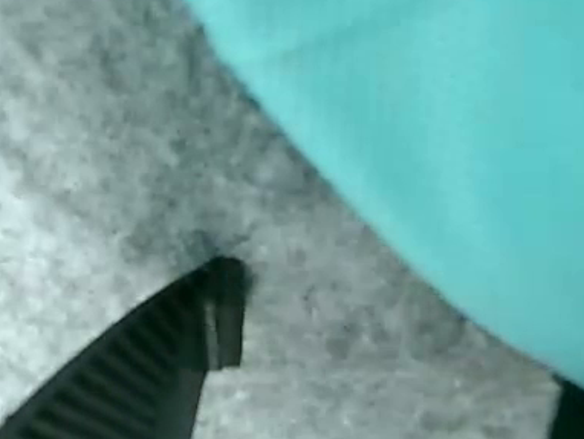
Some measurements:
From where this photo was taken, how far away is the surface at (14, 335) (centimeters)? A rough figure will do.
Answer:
12
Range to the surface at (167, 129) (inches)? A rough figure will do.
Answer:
4
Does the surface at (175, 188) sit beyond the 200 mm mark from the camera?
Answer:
No
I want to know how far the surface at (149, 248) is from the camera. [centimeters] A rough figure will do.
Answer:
11
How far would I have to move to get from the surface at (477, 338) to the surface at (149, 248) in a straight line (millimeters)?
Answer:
60
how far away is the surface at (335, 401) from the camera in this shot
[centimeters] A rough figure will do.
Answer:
14
